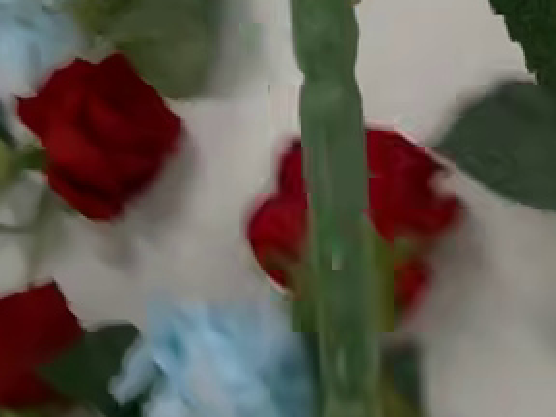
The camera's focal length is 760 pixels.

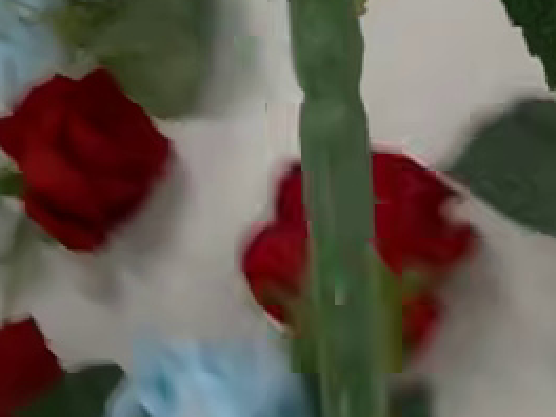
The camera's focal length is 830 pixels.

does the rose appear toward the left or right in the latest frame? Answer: left
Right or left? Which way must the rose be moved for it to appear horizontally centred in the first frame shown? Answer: right
